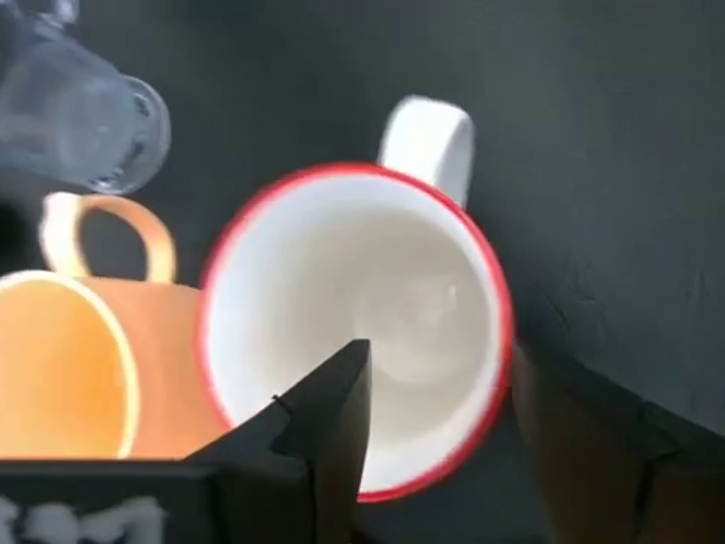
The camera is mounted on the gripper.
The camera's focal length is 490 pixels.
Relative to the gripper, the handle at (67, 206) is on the left.
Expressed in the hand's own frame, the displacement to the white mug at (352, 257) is 2 centimeters left, 1 centimeter up and 5 centimeters forward.
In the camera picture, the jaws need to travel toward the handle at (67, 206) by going up.
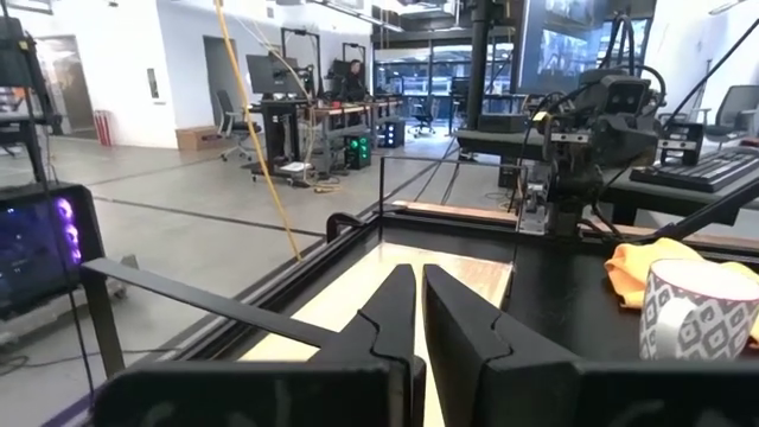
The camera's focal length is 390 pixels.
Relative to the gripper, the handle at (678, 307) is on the right.
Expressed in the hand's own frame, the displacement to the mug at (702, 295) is 25 centimeters right, 11 centimeters down and 18 centimeters forward.
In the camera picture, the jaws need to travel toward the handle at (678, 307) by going down.
